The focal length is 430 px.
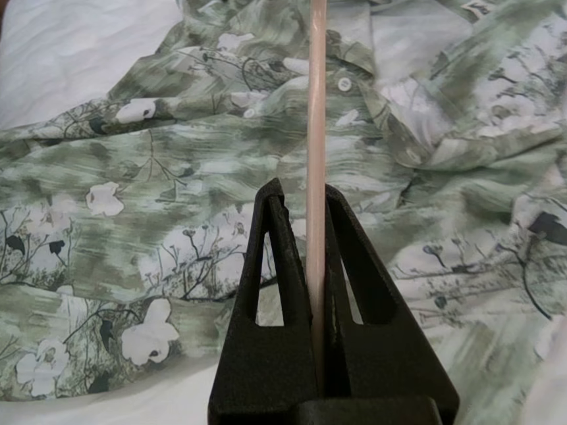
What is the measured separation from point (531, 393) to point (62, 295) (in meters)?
0.348

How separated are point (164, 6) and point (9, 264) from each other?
0.430 m

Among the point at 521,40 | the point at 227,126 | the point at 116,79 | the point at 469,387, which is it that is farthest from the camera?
the point at 116,79

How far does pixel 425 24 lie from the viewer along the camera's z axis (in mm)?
393

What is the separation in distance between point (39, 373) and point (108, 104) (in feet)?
0.885

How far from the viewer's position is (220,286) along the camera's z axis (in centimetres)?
29.8

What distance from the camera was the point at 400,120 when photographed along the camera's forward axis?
0.342 meters

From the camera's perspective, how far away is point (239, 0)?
0.530 m

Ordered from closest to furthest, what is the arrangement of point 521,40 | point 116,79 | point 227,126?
1. point 521,40
2. point 227,126
3. point 116,79

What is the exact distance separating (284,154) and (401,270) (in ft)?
0.524

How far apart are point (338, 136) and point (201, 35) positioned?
26.4 centimetres

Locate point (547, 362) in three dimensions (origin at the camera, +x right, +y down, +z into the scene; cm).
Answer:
(14.5, 8.2, 23.4)

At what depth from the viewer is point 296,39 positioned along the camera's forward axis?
1.468 ft

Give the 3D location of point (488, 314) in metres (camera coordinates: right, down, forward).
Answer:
(0.117, 0.059, 0.244)

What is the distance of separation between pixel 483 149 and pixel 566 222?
69 mm

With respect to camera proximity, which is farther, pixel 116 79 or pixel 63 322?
pixel 116 79

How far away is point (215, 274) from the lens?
30.3cm

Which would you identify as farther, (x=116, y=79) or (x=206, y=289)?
(x=116, y=79)

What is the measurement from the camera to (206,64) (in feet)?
1.454

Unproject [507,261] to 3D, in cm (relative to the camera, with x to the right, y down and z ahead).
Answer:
(13.0, 2.9, 24.9)

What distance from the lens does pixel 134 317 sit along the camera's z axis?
306 mm

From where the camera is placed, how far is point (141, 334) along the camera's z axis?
11.58 inches

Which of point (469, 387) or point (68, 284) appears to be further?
point (68, 284)
